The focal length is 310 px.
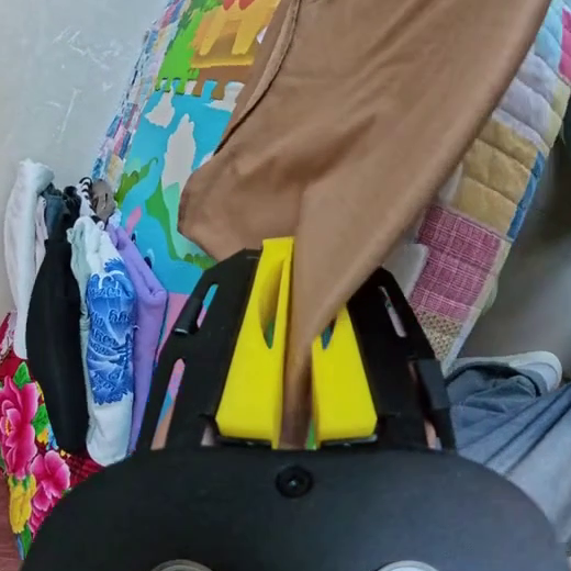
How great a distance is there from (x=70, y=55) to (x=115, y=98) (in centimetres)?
24.2

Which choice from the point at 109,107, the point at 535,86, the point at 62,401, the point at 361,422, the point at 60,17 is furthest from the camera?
the point at 109,107

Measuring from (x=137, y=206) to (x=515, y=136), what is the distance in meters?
0.714

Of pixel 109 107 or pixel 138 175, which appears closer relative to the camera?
pixel 138 175

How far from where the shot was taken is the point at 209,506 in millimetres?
48

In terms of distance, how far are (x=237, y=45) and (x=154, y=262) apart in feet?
1.382

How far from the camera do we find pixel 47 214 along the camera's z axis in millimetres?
631

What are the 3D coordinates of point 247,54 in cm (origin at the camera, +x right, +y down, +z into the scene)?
(-6.3, -34.5, 38.0)

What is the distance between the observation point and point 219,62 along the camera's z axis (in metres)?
0.438

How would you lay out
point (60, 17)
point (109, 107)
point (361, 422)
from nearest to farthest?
point (361, 422), point (60, 17), point (109, 107)

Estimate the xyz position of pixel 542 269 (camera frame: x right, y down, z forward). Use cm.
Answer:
(68.8, -1.5, 65.1)

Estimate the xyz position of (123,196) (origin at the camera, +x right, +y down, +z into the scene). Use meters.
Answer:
(-0.439, -0.226, 0.742)

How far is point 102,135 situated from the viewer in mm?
968

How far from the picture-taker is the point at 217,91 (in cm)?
43.1

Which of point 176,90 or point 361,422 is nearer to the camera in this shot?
point 361,422

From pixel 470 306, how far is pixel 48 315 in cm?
59.7

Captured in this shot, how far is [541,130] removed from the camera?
0.651 feet

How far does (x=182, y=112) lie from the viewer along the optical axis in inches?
20.57

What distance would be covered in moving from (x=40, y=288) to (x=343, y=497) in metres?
0.735

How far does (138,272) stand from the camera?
0.537 meters

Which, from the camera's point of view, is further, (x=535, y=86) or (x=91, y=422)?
(x=91, y=422)

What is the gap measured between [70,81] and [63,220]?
585 millimetres

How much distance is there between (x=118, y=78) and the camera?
34.34 inches
